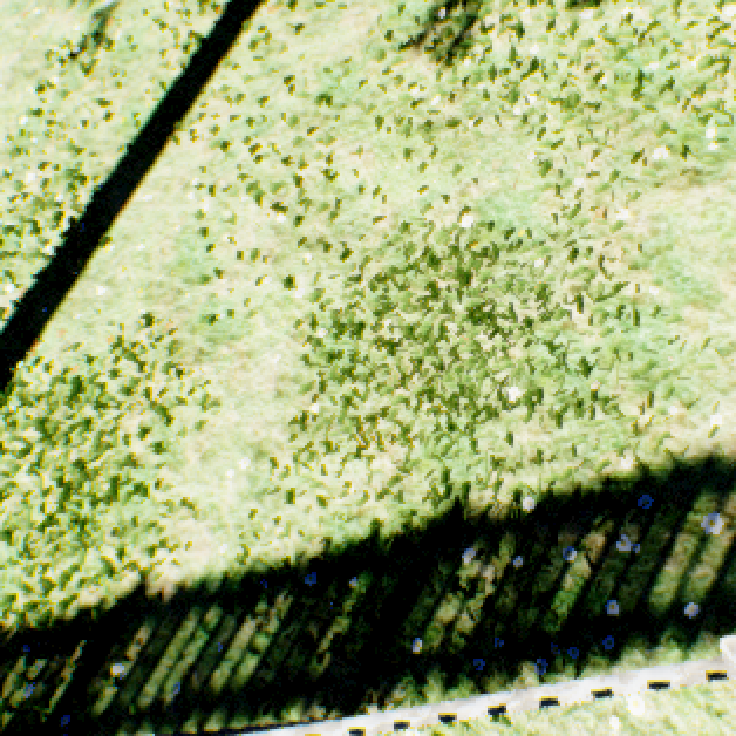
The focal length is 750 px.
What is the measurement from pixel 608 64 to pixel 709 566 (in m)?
3.48

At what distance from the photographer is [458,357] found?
4924 millimetres

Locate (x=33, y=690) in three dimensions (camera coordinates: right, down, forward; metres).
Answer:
(-2.26, 2.24, 6.04)

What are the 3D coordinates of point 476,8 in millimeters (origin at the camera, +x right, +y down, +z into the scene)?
(906, -2942, 5868)

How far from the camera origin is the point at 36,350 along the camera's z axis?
24.8ft

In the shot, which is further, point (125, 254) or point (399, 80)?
point (125, 254)

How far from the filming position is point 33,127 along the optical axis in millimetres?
9172

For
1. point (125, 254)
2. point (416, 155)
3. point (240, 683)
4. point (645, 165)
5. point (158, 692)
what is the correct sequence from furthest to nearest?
point (125, 254)
point (416, 155)
point (158, 692)
point (240, 683)
point (645, 165)

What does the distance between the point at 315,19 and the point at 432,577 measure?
17.3ft

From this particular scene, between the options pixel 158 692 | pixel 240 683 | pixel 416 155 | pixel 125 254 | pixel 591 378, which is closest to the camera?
pixel 591 378

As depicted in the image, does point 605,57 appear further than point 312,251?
No

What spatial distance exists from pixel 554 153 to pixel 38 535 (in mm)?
4974

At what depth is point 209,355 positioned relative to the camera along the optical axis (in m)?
6.26

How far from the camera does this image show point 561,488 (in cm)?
420

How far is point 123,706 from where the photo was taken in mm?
5525

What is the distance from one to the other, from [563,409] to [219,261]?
347 centimetres

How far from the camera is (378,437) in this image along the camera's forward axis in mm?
5038

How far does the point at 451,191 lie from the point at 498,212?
18.7 inches

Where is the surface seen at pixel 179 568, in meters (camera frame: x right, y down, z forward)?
(-1.23, 1.36, 5.67)

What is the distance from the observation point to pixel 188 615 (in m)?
5.48

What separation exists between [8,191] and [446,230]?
5.75m

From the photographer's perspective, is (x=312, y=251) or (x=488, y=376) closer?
(x=488, y=376)

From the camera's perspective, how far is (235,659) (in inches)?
202
